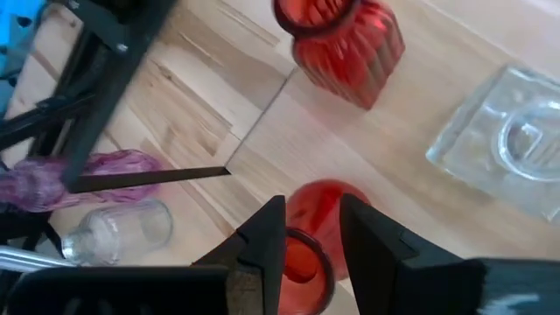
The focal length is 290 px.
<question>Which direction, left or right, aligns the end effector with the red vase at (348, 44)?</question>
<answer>Right, I think.</answer>
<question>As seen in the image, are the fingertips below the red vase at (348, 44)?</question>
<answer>Yes.</answer>
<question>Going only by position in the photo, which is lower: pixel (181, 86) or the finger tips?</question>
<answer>In the photo, the finger tips appear lower than pixel (181, 86).</answer>
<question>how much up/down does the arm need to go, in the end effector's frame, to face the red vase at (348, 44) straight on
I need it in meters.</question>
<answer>Just 0.059 m up.</answer>
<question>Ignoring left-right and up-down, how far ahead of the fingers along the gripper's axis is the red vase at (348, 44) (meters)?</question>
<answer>0.051 m in the pointing direction.</answer>
